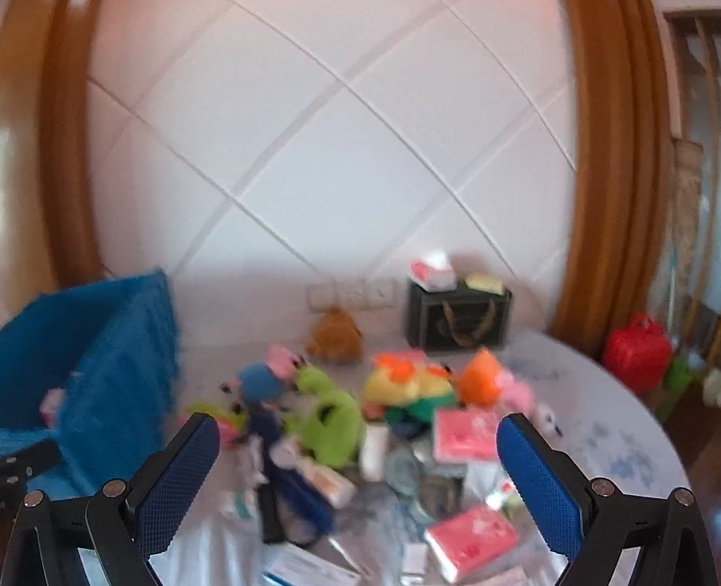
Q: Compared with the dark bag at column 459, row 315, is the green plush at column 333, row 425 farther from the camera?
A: No.
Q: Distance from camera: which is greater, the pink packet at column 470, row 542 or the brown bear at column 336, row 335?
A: The brown bear lies farther out.
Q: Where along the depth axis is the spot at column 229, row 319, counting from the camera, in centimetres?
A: Depth: 93.4 cm.
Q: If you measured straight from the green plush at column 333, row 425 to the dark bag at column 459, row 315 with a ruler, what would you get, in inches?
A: They're about 19.4 in apart.
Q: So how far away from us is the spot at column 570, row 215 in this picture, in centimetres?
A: Estimated at 99.0 cm.
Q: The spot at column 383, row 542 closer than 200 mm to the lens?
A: No.
